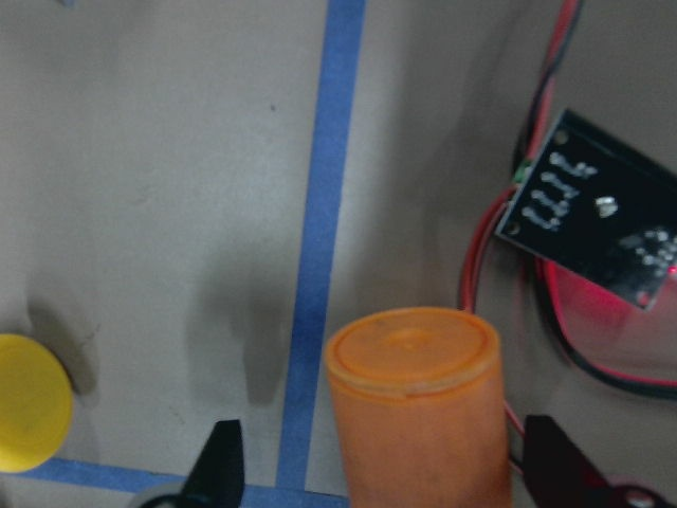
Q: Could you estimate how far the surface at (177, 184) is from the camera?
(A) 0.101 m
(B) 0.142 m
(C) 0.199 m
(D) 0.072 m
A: (B) 0.142 m
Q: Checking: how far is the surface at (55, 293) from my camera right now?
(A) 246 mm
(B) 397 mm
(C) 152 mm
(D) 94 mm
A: (C) 152 mm
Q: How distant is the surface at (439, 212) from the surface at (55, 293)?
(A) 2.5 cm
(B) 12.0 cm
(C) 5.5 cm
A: (B) 12.0 cm
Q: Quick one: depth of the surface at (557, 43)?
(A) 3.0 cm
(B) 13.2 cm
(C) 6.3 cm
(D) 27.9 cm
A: (B) 13.2 cm
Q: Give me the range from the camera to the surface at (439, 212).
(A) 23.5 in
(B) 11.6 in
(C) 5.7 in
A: (C) 5.7 in
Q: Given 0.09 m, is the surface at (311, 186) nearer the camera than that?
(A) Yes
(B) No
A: (B) No
